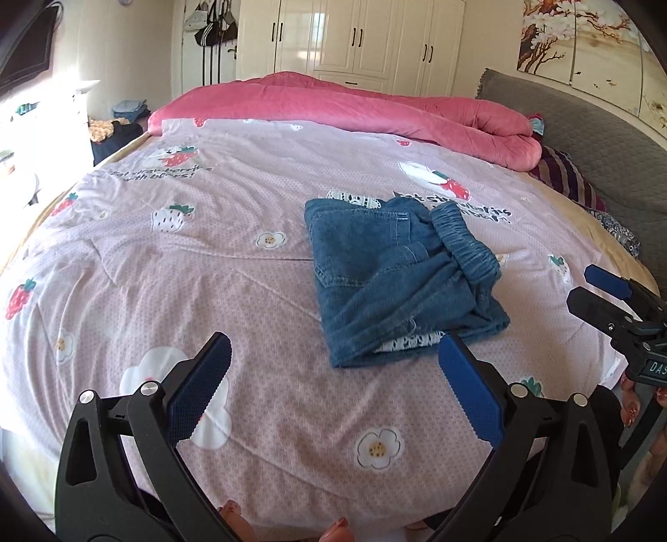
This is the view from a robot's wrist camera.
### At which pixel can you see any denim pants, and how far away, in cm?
(396, 271), 19 cm

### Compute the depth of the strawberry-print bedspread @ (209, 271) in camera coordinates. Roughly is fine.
24 cm

